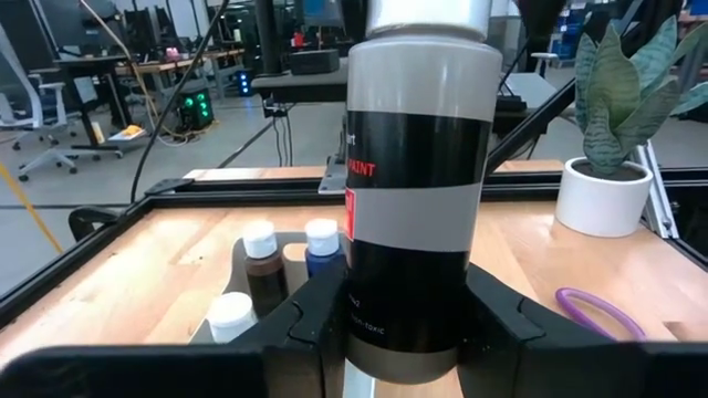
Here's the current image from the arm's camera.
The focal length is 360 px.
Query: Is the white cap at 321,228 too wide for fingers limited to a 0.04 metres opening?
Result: no
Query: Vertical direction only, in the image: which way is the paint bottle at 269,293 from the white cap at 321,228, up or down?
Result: down
